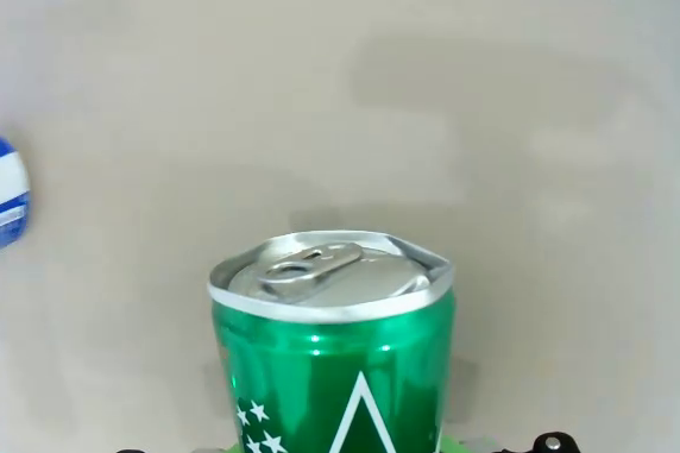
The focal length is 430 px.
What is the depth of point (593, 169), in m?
0.099
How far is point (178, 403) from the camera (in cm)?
18.5
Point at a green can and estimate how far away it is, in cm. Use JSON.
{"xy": [335, 419], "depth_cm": 7.8}
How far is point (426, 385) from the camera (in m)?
0.082
